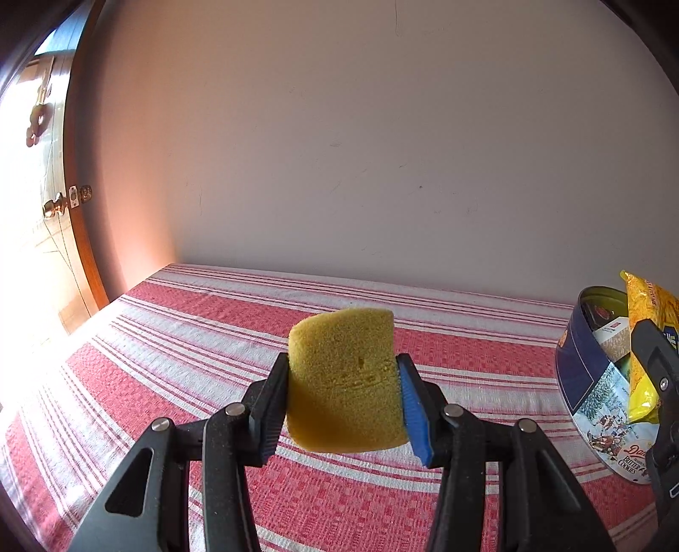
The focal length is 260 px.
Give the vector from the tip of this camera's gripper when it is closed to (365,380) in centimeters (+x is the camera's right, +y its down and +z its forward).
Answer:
(0.9, -0.2, -3.9)

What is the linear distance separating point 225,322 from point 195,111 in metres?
0.37

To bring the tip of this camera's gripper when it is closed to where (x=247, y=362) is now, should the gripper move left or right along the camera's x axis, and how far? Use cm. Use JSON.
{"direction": "left", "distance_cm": 9.5}

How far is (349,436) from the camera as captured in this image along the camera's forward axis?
3.31 inches

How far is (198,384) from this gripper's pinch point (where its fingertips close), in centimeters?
17.4

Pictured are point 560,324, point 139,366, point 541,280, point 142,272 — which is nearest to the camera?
point 139,366

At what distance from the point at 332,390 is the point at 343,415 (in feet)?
0.03

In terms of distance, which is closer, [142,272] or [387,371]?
[387,371]

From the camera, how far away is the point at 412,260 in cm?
36.4

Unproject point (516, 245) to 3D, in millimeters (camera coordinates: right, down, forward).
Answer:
(249, -65, 309)

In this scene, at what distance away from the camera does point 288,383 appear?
0.09 m

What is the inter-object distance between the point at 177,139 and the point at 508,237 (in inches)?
22.73

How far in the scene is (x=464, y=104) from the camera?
246mm

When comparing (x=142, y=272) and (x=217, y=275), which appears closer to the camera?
(x=217, y=275)

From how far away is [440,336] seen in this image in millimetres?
277

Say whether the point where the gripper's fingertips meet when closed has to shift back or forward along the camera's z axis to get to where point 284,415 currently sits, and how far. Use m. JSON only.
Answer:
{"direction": "back", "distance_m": 0.045}

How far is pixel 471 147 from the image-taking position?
0.889 feet

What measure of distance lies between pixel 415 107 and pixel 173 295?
45.2 centimetres

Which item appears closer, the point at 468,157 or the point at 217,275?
the point at 468,157

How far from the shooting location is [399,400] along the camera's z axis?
8.8cm

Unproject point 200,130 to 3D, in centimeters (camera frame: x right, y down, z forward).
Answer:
(-24.5, -27.8, 34.4)

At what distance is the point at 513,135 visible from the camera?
0.24 meters

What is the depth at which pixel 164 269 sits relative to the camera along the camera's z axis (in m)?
0.46

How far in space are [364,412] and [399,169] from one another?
31.0cm

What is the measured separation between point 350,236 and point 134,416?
1.161 ft

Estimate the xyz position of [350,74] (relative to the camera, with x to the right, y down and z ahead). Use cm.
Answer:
(1.2, -28.9, 26.2)

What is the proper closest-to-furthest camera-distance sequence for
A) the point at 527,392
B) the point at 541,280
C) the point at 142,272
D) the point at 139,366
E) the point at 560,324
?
the point at 527,392
the point at 139,366
the point at 560,324
the point at 541,280
the point at 142,272
